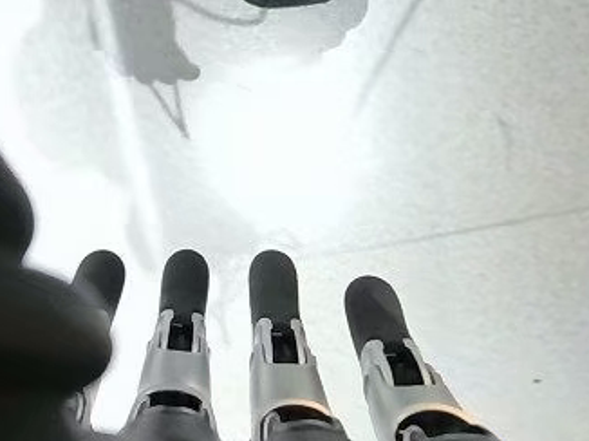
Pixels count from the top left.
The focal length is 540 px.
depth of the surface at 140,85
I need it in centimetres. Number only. 52.5
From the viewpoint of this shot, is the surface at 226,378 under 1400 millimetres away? Yes.
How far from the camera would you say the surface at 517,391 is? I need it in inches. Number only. 25.3
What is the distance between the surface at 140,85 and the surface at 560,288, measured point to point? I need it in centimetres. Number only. 47.6
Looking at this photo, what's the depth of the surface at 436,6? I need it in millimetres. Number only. 541
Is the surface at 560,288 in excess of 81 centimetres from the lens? No.
